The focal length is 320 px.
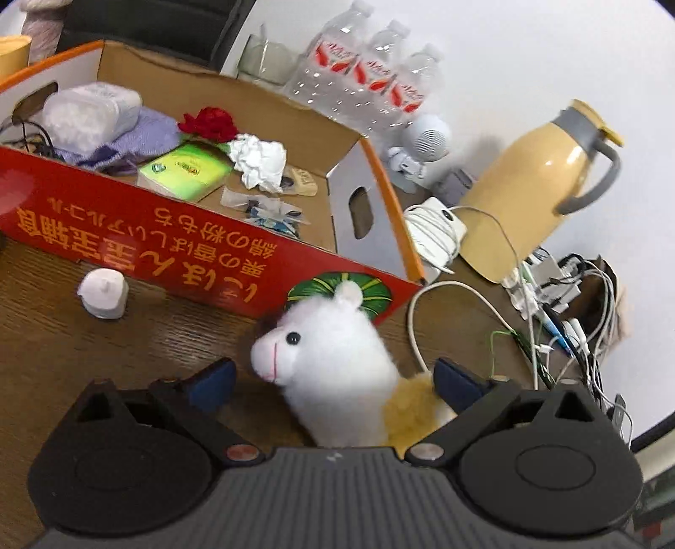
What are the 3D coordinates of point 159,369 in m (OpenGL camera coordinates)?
(-0.088, -0.043, -0.134)

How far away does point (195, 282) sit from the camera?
156 mm

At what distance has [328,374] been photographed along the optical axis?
0.126 metres

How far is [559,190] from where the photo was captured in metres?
0.327

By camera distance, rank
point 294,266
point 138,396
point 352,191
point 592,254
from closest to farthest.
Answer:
1. point 138,396
2. point 294,266
3. point 352,191
4. point 592,254

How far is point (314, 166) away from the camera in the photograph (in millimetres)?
342

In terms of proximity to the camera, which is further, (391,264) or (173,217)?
(391,264)

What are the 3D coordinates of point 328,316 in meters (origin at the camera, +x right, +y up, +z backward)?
(-0.004, -0.015, -0.138)

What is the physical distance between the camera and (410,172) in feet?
1.602

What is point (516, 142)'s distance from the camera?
36.6 centimetres

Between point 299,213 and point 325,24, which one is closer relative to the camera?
point 299,213

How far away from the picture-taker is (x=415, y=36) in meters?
0.362

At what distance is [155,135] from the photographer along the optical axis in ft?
0.753

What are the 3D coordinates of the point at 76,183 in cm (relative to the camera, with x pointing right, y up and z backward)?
(-11.3, 4.3, -9.7)

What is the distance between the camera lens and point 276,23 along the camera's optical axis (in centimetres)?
33.9

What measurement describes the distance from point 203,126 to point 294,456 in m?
0.283

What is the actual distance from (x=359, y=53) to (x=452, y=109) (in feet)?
0.653

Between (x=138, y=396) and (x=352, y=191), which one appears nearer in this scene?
(x=138, y=396)

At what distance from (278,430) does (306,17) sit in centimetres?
49.9

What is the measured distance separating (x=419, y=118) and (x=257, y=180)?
309 millimetres

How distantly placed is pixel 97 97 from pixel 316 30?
343 millimetres

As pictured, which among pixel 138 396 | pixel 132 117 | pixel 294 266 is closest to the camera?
pixel 138 396

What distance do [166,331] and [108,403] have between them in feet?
0.270
